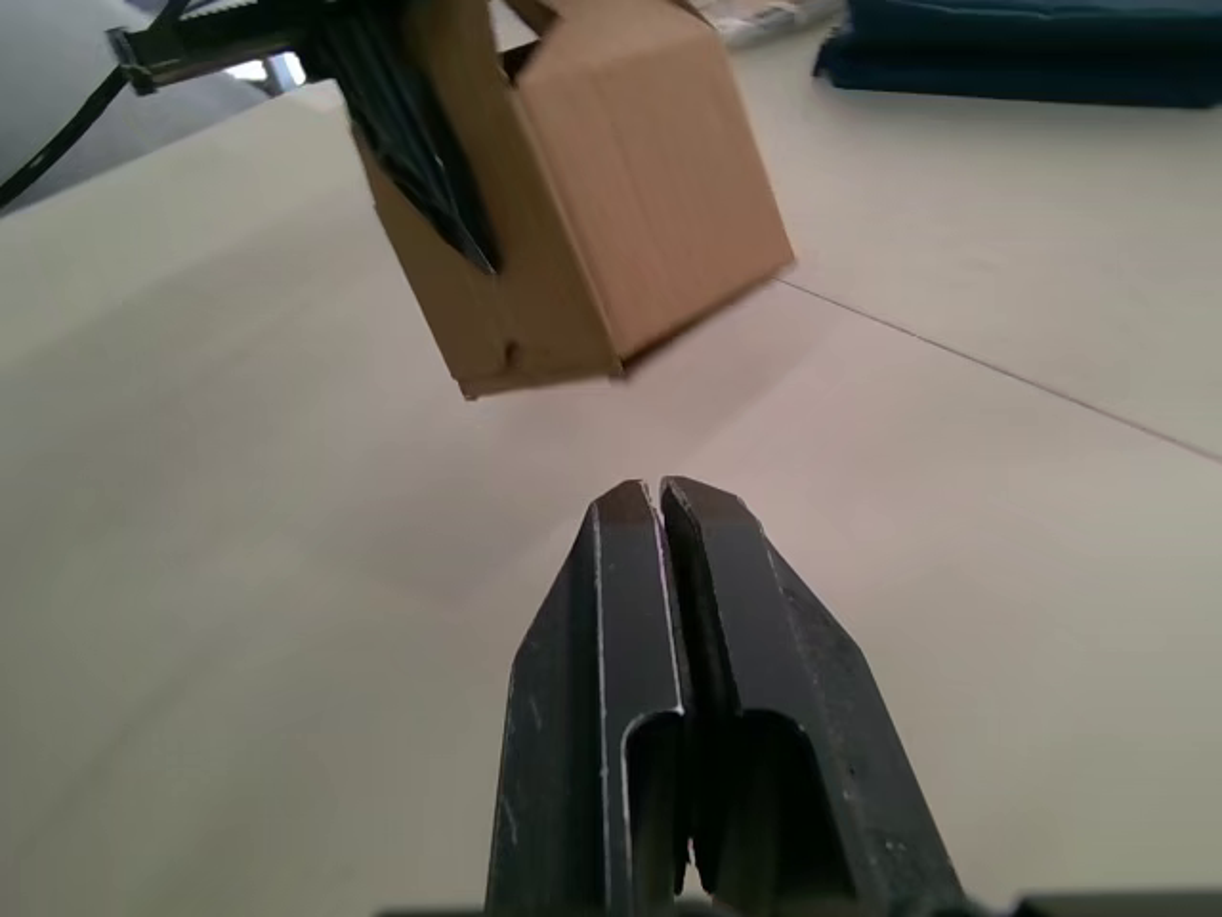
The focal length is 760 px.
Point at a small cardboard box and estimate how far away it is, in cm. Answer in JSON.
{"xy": [604, 134], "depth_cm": 17.2}
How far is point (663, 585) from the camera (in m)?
0.071
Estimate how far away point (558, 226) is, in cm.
16.9
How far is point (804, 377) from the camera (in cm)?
30.0
